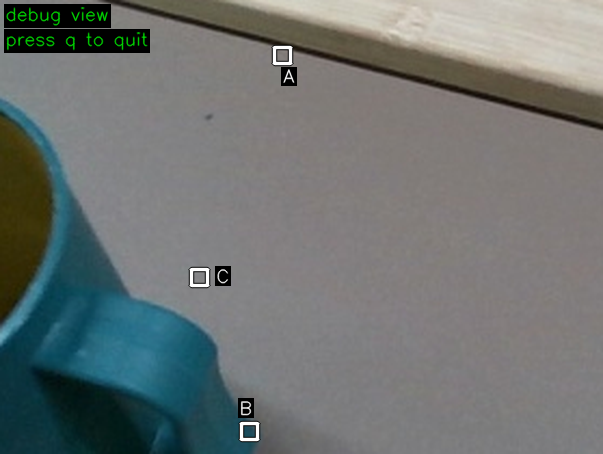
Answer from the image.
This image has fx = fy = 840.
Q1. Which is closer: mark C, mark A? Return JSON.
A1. {"value": "mark C"}

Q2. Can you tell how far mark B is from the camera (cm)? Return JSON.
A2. {"value_cm": 21.2}

